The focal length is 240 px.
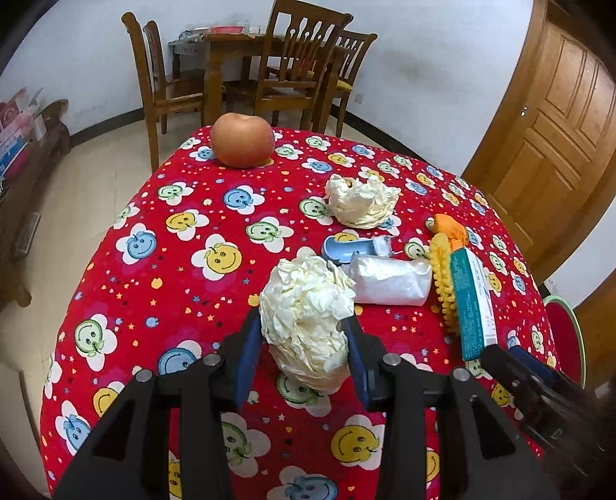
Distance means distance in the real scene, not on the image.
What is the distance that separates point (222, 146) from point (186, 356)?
0.210 metres

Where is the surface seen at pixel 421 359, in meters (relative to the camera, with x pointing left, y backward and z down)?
(-0.086, -0.148, 0.078)

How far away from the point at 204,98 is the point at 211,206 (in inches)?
39.76

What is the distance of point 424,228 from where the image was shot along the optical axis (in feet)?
0.806

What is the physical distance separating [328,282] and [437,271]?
0.106 m

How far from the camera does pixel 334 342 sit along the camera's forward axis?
9.6 cm

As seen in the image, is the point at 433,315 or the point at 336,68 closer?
the point at 433,315

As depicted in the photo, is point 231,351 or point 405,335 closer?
point 231,351

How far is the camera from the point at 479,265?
0.167 meters

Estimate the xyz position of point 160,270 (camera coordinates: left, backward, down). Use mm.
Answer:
(108, -153, 12)

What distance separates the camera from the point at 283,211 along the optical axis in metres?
0.217

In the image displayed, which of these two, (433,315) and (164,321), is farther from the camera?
(433,315)

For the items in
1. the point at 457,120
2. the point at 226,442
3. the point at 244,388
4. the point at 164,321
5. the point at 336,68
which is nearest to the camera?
the point at 244,388

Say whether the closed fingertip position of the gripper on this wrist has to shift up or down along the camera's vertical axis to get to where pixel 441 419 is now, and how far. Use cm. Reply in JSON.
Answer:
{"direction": "down", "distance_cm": 2.1}

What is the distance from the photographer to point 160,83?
105.4cm

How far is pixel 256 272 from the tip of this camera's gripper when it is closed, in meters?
0.058

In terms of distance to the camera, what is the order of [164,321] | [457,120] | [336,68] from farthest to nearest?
[457,120], [336,68], [164,321]

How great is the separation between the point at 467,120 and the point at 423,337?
5.576 ft

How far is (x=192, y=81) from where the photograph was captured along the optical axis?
1.262 meters

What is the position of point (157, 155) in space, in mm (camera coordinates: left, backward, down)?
(794, -1013, -534)

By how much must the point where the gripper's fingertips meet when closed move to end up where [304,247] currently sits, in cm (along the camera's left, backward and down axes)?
(0.1, -6.3, -4.0)

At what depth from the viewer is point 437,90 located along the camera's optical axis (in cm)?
118.7

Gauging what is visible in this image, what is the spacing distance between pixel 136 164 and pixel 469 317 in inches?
65.47

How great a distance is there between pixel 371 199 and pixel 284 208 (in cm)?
8.1

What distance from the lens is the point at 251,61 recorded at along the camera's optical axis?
65.68 inches

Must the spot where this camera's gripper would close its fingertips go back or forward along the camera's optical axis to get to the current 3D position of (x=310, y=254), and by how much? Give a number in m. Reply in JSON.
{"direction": "forward", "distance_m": 0.060}

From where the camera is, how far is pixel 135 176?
1070 mm
